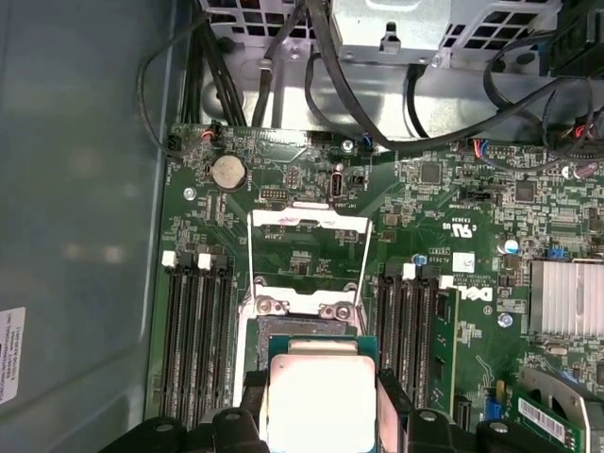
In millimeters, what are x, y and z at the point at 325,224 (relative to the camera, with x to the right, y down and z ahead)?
(15, -4, 227)

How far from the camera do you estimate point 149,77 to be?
204mm

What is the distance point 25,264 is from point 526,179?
25.5cm

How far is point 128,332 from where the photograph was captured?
20.1 centimetres

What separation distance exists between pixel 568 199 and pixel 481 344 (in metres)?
0.103

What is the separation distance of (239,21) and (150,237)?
142 mm

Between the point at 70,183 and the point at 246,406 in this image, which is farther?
the point at 70,183

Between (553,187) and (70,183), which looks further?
(553,187)

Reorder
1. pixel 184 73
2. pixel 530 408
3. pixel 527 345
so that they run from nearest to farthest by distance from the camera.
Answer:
pixel 530 408
pixel 527 345
pixel 184 73

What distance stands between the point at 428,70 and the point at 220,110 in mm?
141

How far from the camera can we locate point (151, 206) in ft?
0.724

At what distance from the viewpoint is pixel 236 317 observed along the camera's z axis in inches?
8.76

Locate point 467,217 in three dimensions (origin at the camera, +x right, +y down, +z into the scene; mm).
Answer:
(101, -8, 226)

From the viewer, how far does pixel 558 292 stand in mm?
213

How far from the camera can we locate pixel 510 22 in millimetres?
209

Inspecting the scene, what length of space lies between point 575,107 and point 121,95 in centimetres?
26.0

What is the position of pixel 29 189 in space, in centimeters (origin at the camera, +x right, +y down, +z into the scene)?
(-8.8, -1.3, 12.1)

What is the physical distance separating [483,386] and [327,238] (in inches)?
5.00

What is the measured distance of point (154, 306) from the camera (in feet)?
0.735

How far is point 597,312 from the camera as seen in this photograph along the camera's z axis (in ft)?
0.685

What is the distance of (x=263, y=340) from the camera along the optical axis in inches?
8.66

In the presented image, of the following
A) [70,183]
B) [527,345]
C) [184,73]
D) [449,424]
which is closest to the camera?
[449,424]

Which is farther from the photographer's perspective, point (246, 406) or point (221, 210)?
point (221, 210)
